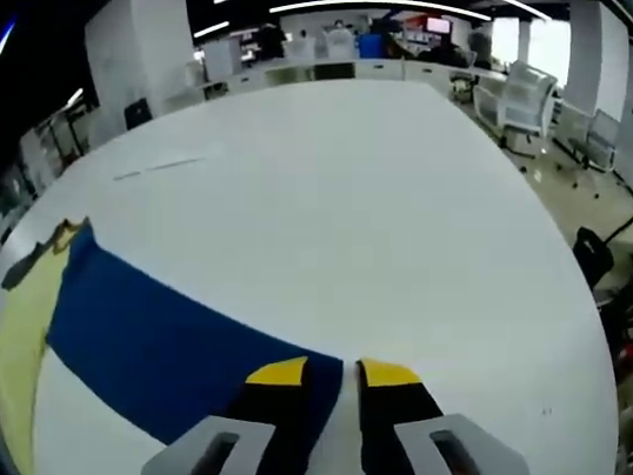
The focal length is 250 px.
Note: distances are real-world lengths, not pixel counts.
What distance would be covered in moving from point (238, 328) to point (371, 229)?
11.9 centimetres

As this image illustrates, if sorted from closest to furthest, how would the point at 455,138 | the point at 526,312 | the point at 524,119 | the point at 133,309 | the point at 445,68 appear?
the point at 526,312, the point at 133,309, the point at 455,138, the point at 524,119, the point at 445,68

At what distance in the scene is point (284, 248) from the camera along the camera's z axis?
0.186m

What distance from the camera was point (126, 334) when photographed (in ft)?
0.459

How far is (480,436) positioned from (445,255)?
0.444 feet

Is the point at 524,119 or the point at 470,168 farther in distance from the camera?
the point at 524,119

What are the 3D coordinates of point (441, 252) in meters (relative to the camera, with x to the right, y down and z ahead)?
(0.090, 0.010, 0.163)

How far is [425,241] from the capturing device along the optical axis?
0.173m

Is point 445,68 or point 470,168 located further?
point 445,68

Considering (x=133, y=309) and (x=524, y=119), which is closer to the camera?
(x=133, y=309)

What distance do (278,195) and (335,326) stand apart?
147 mm

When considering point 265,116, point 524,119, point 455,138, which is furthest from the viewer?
point 524,119

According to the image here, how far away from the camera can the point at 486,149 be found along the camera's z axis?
0.281m

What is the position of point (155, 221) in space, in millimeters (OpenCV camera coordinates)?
(-186, -21, 247)

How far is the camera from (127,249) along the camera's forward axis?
8.59 inches

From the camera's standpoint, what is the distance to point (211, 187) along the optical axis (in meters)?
0.277

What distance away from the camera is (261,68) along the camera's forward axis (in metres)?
1.855

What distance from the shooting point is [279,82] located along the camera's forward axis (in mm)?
2160

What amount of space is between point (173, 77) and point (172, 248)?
3099mm

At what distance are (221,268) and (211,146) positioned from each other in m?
0.302

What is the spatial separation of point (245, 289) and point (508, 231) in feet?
0.712

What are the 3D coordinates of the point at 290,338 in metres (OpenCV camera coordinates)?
(-0.016, 0.057, 0.134)

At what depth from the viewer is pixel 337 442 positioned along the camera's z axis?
0.087 meters
